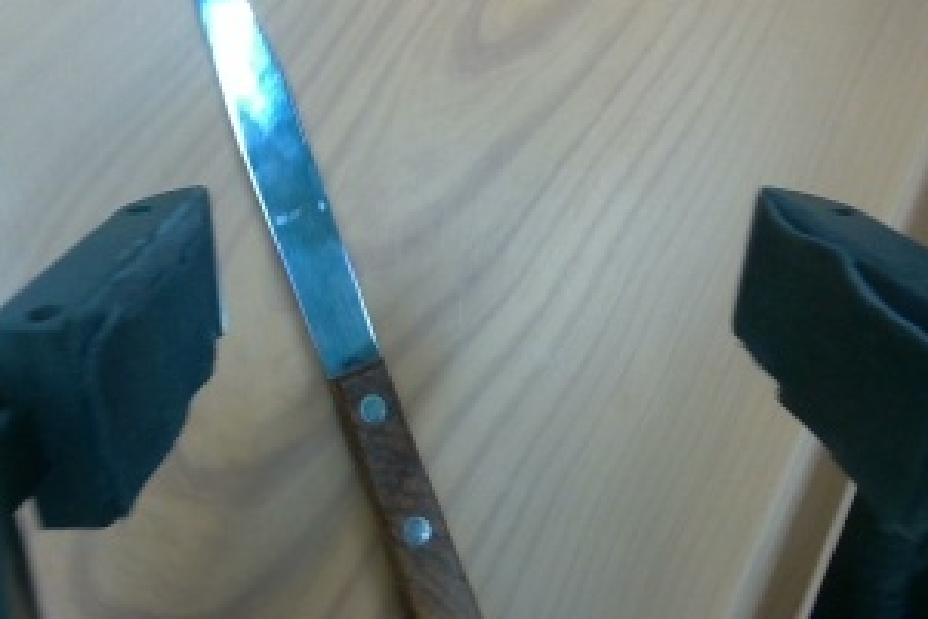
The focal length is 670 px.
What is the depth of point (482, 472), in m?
0.159
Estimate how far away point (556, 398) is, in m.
0.167
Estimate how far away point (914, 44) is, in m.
0.222
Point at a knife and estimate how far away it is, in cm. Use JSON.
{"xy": [433, 586], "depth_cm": 14.7}
